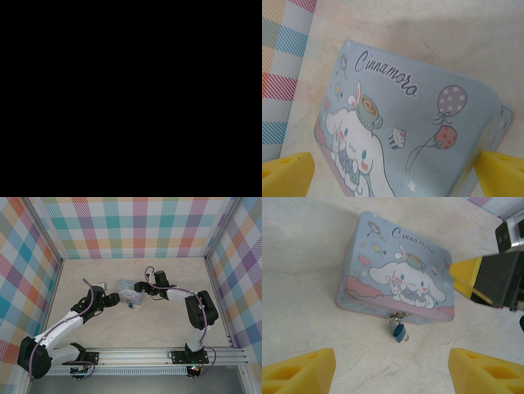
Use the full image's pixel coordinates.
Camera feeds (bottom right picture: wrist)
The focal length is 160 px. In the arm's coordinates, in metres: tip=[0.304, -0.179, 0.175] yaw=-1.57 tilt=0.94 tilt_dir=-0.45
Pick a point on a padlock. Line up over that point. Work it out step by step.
Padlock: pixel (399, 331)
Spot straight below the gripper: (332, 357)
Offset right in the picture: about 0.093 m
Offset up in the picture: about 0.038 m
Picture right, in the arm's axes = (cos(yaw), sin(yaw)) = (cos(-1.57), sin(-1.57)) = (0.001, -1.000)
Picture up, in the arm's axes = (-sin(yaw), cos(yaw)) = (1.000, 0.001)
Move = offset right * picture right + offset up * picture up = 0.093 * (0.001, -1.000) + 0.038 * (1.000, 0.001) = (0.038, -0.093) m
Goal = tip + move = (0.304, -0.179) + (0.038, -0.093) = (0.342, -0.272) m
Distance to move = sqrt(0.038^2 + (-0.093)^2) = 0.100 m
Already lined up (within 0.02 m)? 0.100 >= 0.02, so no
